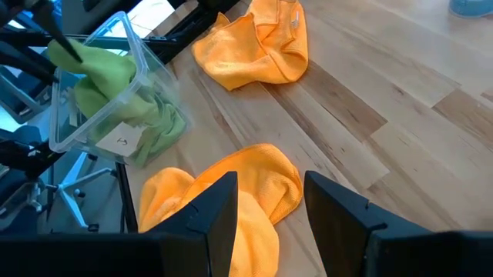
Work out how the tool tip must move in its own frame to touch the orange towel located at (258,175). Left: 0.1 cm; down: 11.8 cm; forward: 21.9 cm
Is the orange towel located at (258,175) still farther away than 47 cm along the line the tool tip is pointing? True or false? False
